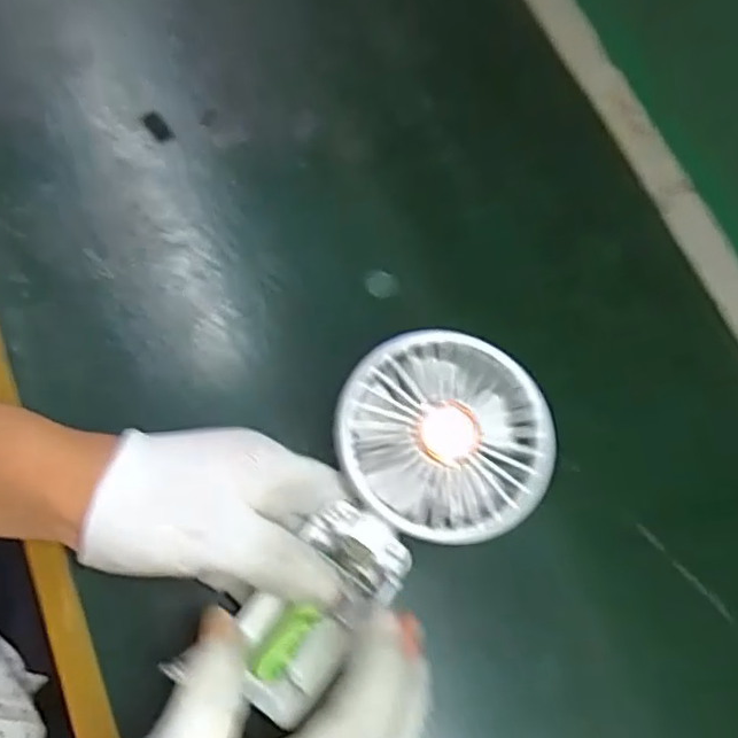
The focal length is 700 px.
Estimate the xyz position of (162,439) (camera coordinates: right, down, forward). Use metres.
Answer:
(-0.092, 0.031, 0.298)

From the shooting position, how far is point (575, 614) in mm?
366

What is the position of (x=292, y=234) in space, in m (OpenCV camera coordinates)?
(-0.048, -0.078, 0.407)

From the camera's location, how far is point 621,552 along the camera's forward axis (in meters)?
0.380

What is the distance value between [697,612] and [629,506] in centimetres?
5.8

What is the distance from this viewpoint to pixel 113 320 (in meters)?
0.371

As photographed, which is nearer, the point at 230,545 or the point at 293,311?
the point at 230,545

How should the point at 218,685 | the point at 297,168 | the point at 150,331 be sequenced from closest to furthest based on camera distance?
the point at 218,685 → the point at 150,331 → the point at 297,168

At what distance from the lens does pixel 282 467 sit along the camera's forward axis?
0.311 metres

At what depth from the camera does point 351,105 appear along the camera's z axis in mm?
433

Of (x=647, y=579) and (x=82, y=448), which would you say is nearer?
(x=82, y=448)

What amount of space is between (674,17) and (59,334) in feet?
2.056

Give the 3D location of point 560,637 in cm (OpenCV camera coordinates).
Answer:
(8.9, 13.0, 36.2)

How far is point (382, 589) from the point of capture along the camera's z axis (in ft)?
1.031

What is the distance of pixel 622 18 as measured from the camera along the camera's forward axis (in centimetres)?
69.8

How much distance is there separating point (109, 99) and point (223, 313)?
0.158 meters

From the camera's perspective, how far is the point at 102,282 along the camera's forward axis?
0.377m

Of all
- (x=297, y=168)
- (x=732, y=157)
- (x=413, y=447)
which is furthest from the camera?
(x=732, y=157)

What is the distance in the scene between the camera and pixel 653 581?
1.248 feet

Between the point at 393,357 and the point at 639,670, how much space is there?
19.9 cm

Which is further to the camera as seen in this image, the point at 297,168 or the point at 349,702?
the point at 297,168

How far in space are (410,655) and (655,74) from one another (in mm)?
645

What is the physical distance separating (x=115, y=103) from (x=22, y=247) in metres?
0.109
